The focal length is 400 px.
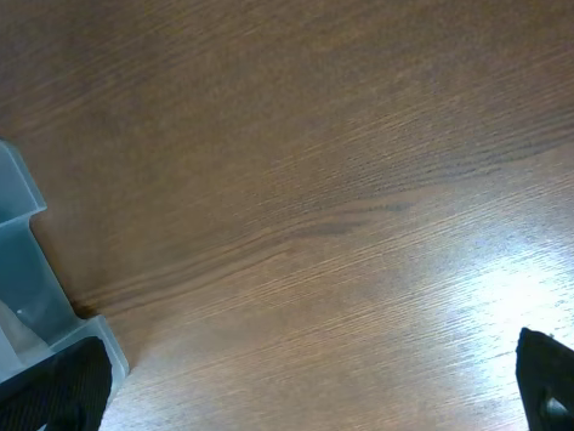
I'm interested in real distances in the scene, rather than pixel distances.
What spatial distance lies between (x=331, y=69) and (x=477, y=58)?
10.8 cm

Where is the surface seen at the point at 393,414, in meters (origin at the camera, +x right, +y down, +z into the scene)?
(0.095, 0.177, 0.347)

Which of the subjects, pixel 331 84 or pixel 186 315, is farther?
pixel 186 315

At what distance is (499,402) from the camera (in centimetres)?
33.6

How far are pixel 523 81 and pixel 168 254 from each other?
31.0 cm

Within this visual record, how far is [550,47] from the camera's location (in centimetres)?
28.1

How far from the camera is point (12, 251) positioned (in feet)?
1.027

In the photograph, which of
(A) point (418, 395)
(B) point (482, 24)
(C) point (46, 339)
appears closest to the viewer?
(B) point (482, 24)

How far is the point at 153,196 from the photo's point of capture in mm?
327

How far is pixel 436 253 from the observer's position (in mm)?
316

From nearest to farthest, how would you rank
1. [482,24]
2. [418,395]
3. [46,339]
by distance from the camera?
[482,24], [46,339], [418,395]

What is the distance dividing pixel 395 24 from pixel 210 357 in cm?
31.1

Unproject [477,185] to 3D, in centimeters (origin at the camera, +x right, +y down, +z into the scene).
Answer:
(14.9, -2.4, 30.3)

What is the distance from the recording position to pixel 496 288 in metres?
0.317

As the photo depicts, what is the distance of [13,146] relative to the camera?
0.328 m

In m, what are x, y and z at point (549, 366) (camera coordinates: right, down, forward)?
(0.055, 0.031, 0.080)

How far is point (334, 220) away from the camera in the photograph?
1.044 feet

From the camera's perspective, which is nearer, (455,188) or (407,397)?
(455,188)

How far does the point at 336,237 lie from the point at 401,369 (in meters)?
0.131

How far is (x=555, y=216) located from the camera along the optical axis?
0.993 feet

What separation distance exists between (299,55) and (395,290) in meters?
0.202

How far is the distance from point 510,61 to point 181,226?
0.934 ft

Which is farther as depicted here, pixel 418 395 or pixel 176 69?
pixel 418 395
